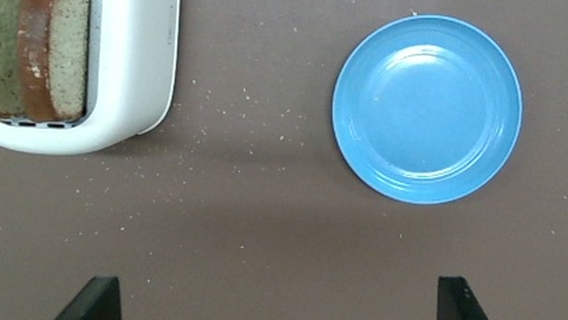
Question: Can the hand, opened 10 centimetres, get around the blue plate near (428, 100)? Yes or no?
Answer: No

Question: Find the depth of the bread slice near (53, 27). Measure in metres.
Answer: 0.341

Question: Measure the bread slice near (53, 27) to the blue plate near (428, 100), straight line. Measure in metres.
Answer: 0.376

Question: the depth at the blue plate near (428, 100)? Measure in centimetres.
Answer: 57.5

